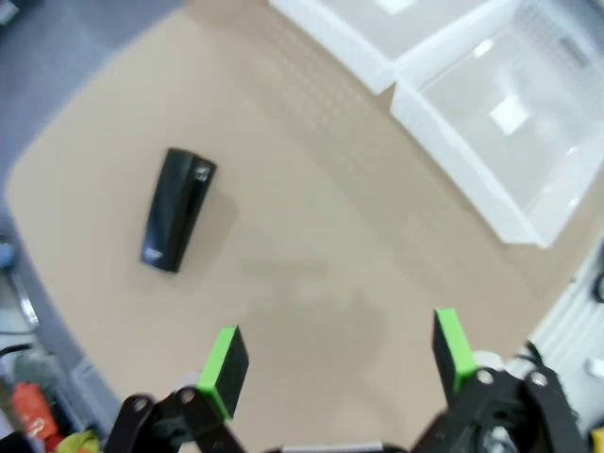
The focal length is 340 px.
distance camera the spot at (287, 268)
Answer:
approx. 329 millimeters
How far from the camera would you say the spot at (434, 266) is?
Answer:
approx. 329 millimeters
How long would a straight line from the spot at (185, 219) to the black stapler at (178, 209) be?
Answer:
approx. 21 millimeters
Depth of the black stapler at (178, 209) from the viewer?
Answer:
approx. 290 millimeters
What depth does the camera see the table at (312, 245) at?
Answer:
approx. 332 millimeters
Which one is closer to the lens, the spot at (445, 327) or the spot at (123, 325), in this image?
Answer:
the spot at (445, 327)
